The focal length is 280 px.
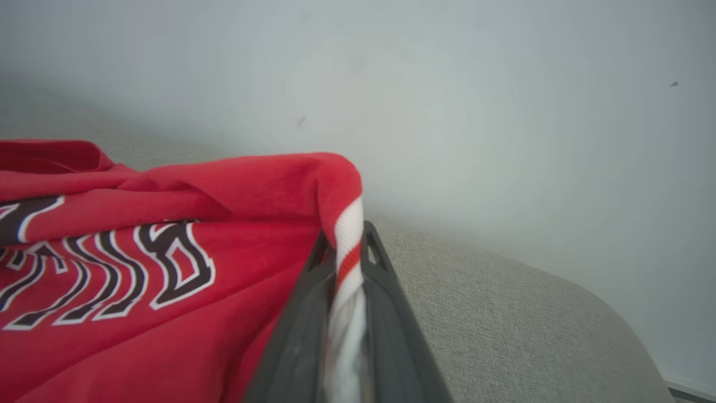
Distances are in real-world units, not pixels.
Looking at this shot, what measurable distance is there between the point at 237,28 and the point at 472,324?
0.384m

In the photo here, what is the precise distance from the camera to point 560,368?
8.67 inches

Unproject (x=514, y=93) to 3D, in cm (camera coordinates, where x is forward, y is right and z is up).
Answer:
(30.9, 18.0, 12.1)

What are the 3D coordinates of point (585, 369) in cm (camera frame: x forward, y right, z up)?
(22.9, 20.1, -14.8)

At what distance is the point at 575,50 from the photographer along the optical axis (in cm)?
27.8

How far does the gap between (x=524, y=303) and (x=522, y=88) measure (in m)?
0.231

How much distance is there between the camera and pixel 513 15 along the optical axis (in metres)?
0.266

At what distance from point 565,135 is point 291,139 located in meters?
0.352

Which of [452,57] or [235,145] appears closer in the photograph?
[452,57]

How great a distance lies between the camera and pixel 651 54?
27.0cm

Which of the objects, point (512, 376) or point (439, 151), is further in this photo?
point (439, 151)

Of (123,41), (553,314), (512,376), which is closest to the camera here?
(512,376)

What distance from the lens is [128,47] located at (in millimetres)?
337

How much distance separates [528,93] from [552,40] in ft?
0.182

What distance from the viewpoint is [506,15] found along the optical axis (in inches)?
10.51

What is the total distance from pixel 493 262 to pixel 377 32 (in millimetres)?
276

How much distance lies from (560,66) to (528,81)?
0.033 m

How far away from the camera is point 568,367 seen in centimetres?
22.4

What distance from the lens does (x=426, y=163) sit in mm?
375

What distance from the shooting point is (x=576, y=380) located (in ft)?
0.714

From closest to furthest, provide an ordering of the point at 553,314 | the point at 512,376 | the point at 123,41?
the point at 512,376 → the point at 553,314 → the point at 123,41

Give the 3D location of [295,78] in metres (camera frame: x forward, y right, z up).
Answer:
(0.333, -0.075, 0.148)
